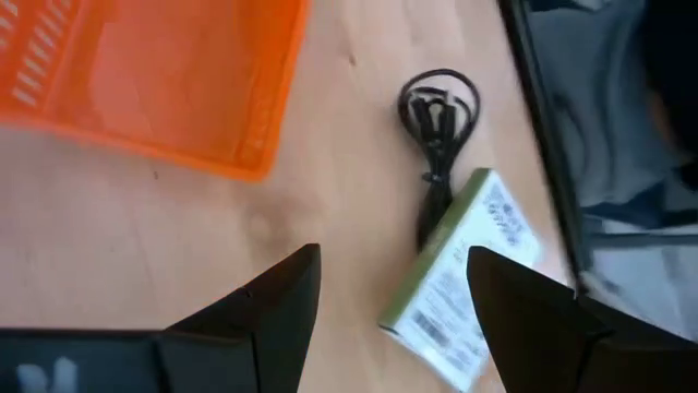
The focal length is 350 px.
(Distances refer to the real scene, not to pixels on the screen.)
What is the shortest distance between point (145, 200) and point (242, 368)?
0.480 feet

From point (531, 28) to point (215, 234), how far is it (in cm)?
29.1

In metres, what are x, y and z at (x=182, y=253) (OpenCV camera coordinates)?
(-0.085, 0.027, 0.175)

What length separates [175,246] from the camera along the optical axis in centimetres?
17.5

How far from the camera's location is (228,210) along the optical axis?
0.186 metres

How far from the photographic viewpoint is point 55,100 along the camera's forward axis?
0.160m

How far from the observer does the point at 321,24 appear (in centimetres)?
21.8

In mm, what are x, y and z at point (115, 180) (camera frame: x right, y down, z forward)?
(-113, -9, 167)

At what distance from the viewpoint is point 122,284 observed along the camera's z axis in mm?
164

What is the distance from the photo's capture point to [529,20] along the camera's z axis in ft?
0.949

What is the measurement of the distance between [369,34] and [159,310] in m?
0.202

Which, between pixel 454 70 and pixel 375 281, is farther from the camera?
pixel 454 70

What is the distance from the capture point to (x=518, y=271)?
0.083 meters

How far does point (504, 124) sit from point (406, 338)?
180 millimetres

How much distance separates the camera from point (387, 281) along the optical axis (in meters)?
0.217

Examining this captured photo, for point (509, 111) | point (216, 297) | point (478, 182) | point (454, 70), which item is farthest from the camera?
point (509, 111)

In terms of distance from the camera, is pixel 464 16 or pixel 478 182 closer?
pixel 478 182
